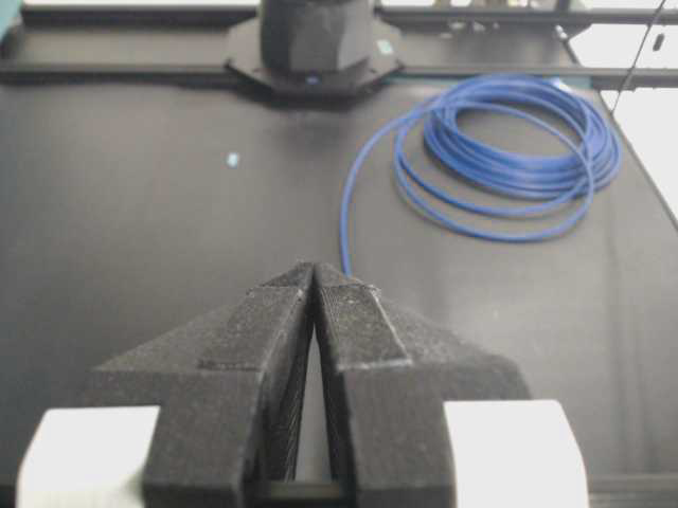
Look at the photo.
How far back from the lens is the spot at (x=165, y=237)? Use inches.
~18 in
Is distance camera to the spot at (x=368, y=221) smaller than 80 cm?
yes
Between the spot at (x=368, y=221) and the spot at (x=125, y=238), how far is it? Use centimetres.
~17 cm
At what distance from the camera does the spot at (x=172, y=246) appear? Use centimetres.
~45 cm
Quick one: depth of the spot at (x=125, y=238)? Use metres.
~0.46 m
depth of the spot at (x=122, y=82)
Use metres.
~0.64 m
